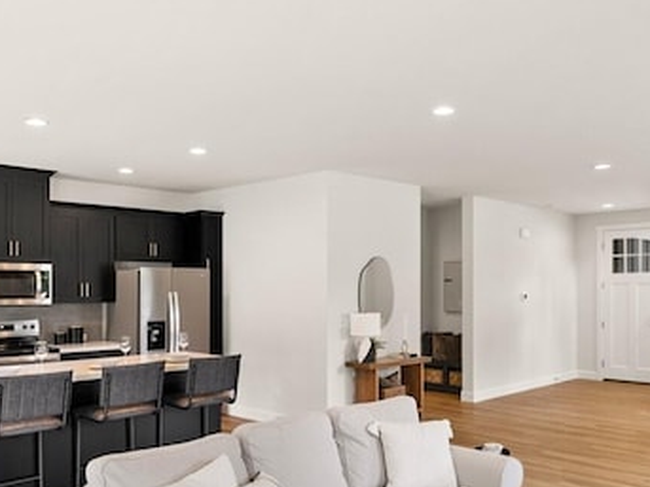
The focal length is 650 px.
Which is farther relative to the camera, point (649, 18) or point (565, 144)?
point (565, 144)

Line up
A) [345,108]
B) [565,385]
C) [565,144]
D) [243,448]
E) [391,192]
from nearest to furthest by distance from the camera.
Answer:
[243,448] → [345,108] → [565,144] → [391,192] → [565,385]

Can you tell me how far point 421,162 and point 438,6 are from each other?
11.1 feet

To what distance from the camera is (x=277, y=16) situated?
115 inches

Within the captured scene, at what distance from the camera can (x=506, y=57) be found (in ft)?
11.3

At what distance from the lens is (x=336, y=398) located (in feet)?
21.4

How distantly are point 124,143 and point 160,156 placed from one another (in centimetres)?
55

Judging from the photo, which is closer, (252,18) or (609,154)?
(252,18)

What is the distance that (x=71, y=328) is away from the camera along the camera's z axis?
7003 millimetres

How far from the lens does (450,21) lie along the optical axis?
3.01 meters

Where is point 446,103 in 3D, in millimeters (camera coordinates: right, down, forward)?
(772, -884, 4274)

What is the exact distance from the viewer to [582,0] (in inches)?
111

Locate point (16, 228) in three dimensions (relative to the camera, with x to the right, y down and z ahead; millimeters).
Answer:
(-3067, -141, 6387)

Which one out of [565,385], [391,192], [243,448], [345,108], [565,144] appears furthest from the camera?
[565,385]

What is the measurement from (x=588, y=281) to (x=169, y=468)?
31.3ft

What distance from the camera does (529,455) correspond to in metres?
5.65

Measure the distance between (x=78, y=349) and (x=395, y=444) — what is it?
4.26 m

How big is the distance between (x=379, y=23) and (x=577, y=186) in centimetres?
550

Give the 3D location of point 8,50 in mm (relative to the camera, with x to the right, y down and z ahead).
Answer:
(-1575, -952, 3281)

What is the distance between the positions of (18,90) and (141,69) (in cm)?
89

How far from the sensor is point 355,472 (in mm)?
3169

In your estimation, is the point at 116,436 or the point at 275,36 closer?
the point at 275,36

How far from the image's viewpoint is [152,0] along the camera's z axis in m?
2.76
